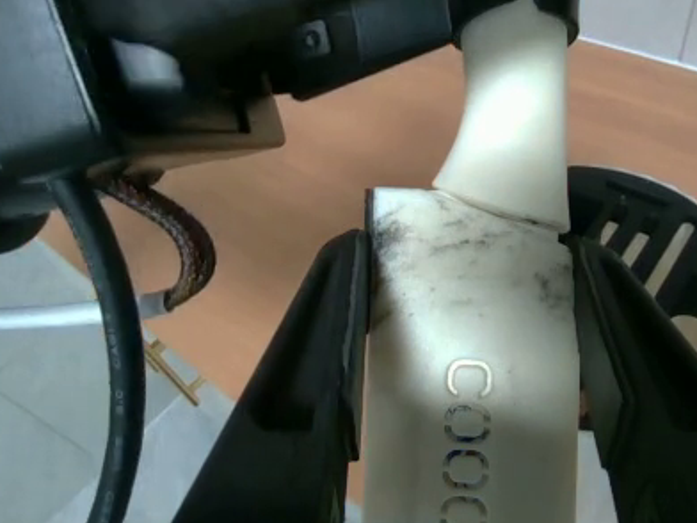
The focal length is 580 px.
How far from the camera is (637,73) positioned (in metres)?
0.628

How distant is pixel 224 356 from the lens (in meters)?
0.499

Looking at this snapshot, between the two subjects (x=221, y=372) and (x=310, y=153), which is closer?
(x=221, y=372)

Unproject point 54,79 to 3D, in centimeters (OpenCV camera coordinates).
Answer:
(-5.1, -3.2, 11.0)

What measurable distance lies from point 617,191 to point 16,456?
3.955 feet

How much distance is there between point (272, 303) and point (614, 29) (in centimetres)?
48.5

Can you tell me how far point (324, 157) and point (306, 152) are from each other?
2.6 centimetres

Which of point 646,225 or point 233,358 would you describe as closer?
point 646,225

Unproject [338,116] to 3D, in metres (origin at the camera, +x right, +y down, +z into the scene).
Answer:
(-0.010, -0.181, 0.737)

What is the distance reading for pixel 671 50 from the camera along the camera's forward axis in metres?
0.590

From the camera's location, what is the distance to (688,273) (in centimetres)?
23.1

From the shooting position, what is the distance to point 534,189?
148 millimetres

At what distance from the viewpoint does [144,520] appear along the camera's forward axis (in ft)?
4.195

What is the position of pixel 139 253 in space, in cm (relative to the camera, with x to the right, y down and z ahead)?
(-20.5, -0.8, 61.1)

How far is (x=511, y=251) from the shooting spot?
14.1 centimetres

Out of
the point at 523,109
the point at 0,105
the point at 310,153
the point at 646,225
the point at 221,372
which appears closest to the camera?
the point at 0,105

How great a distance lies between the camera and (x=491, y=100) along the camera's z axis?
152 millimetres

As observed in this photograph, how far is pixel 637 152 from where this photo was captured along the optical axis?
566 mm

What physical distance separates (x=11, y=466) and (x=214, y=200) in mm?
807

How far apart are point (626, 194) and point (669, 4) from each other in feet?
1.405

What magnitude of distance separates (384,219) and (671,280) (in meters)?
0.150

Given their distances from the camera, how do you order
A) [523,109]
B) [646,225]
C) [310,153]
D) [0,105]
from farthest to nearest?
[310,153]
[646,225]
[523,109]
[0,105]

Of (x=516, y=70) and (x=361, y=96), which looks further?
(x=361, y=96)
